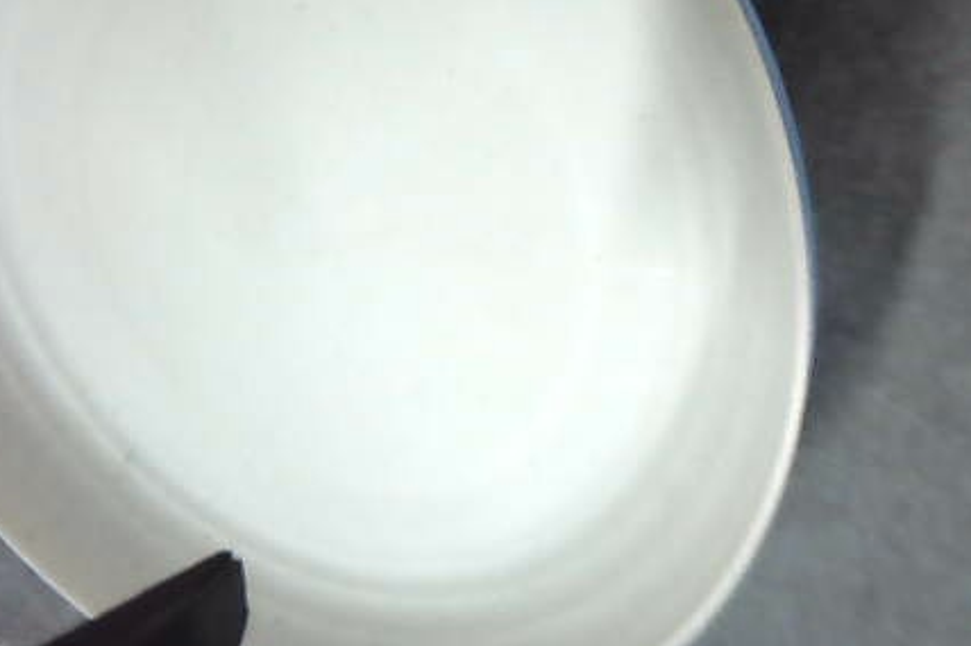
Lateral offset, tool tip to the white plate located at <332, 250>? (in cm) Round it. Left by 6 centimeters
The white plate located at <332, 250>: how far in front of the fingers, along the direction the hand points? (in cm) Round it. 10 centimeters
